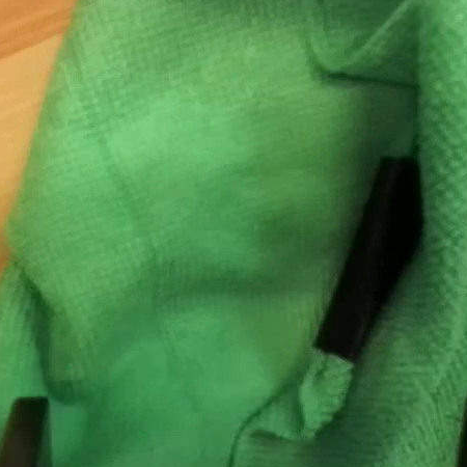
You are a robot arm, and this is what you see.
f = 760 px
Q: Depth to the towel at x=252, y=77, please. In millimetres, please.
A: 176 mm
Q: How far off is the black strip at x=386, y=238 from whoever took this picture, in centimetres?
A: 17.9 cm
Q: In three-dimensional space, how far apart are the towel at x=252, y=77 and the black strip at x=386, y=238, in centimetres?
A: 4.9 cm
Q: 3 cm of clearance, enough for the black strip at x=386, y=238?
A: yes
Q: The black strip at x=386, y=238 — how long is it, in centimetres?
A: 4.9 cm
